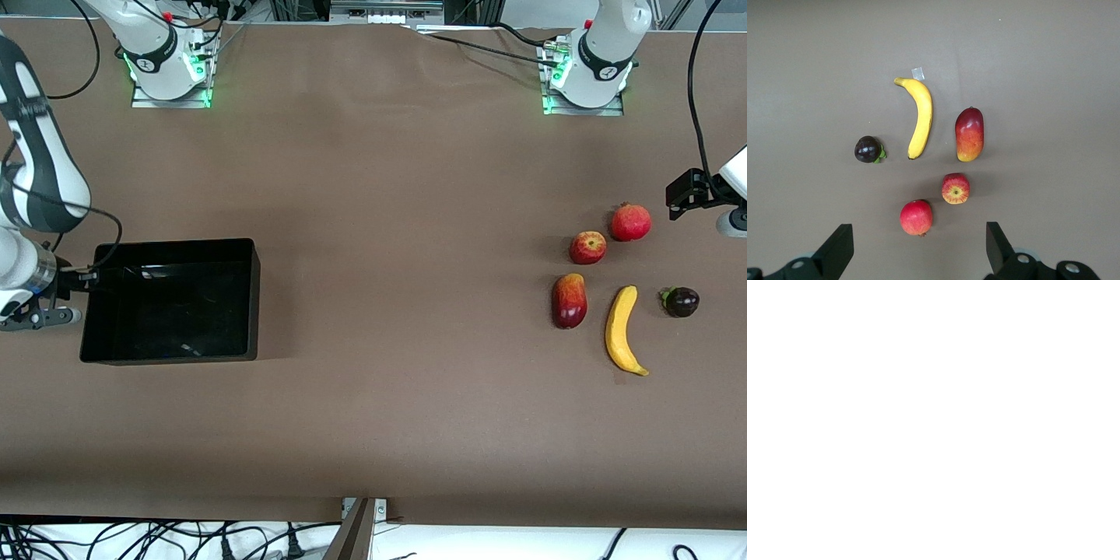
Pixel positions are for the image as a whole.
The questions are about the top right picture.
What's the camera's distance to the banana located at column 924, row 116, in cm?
50.0

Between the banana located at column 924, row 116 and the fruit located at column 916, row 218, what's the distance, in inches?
9.1

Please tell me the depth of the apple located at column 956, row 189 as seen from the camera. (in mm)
497

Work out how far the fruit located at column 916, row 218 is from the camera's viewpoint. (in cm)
51.0

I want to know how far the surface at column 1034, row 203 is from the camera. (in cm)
55.0

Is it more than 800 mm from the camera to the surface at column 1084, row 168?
nope

